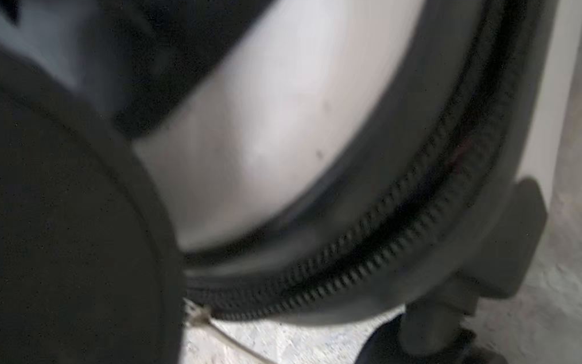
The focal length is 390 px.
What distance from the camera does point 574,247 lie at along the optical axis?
157 millimetres

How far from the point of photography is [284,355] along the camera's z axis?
22.7 centimetres

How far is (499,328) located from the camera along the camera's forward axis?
0.16 metres

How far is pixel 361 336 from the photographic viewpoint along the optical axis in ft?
0.66

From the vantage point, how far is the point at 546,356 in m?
0.15

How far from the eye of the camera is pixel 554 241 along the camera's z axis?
0.531ft

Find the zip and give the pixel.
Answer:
(372, 236)

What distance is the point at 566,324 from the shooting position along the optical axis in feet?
0.49
